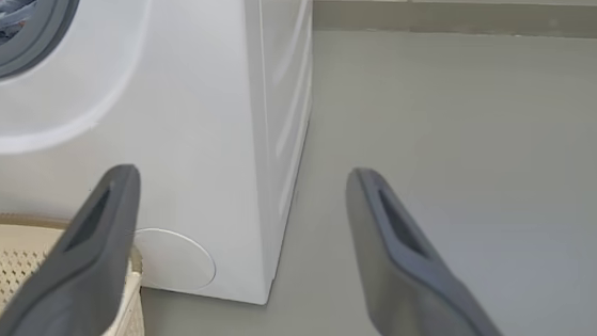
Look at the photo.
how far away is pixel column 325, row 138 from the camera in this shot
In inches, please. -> around 35.0 in
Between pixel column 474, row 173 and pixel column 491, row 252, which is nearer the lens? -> pixel column 491, row 252
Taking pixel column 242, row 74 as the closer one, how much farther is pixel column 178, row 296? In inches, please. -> around 9.1 in
